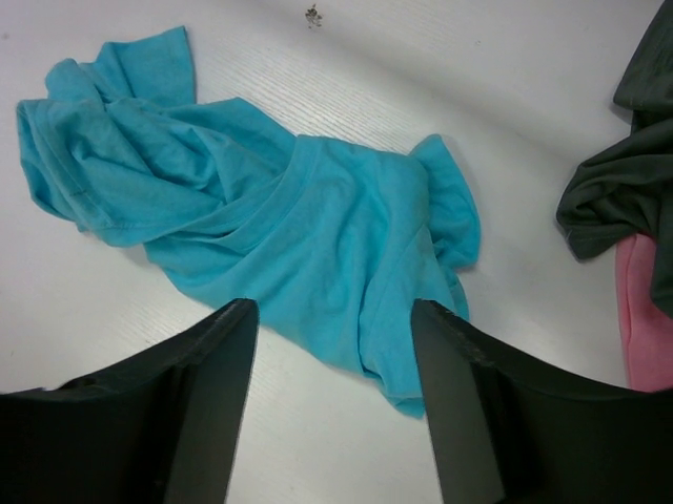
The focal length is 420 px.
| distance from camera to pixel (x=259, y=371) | 34.5 centimeters |
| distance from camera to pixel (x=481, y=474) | 7.9 centimeters |
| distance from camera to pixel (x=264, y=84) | 35.8 centimeters |
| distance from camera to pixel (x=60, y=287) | 37.1 centimeters |
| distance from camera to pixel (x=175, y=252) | 32.9 centimeters |
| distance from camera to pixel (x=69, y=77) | 31.3 centimeters |
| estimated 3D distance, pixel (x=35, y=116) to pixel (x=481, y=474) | 32.3 centimeters |
